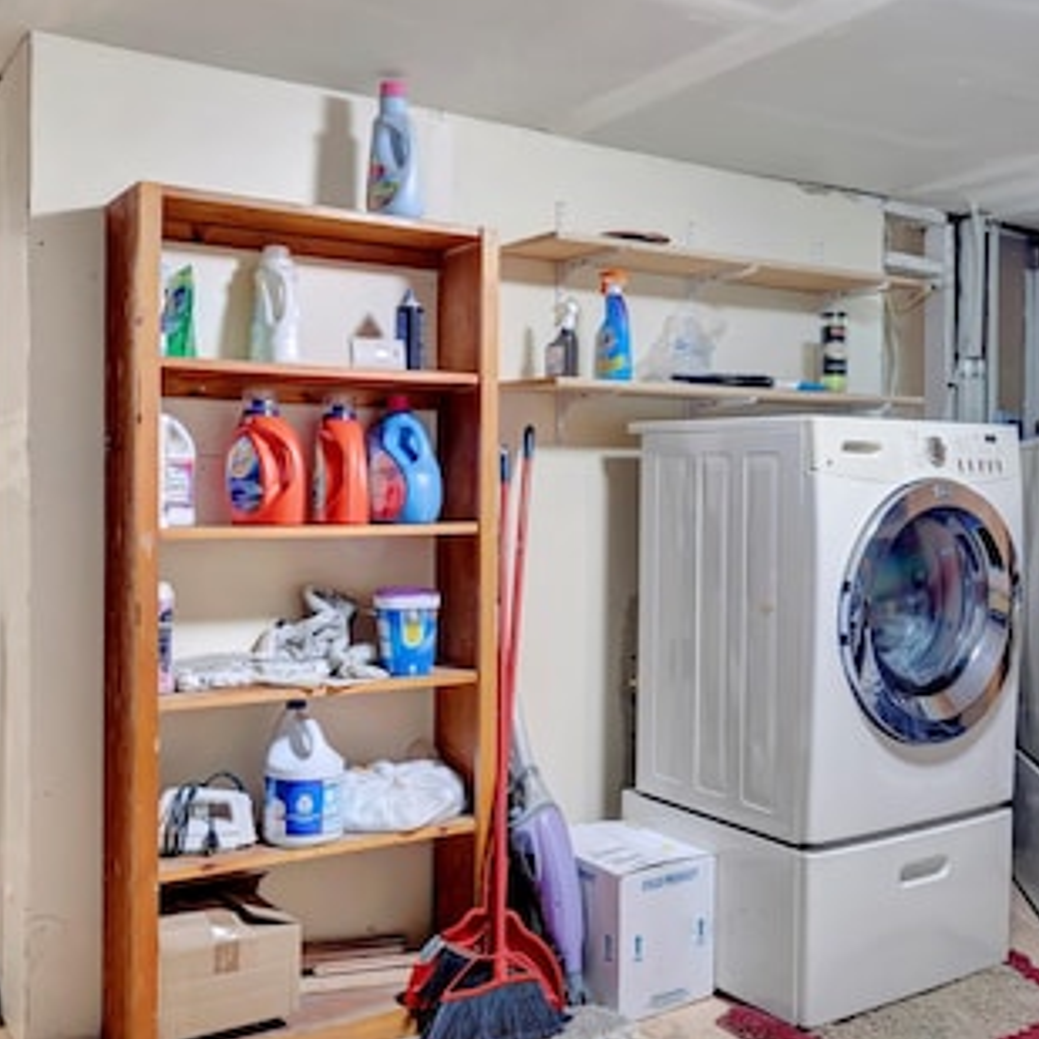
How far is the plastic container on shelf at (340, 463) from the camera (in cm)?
273.6
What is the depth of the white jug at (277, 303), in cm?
271.5
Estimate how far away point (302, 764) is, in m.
2.672
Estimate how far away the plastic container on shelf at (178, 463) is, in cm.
262.3
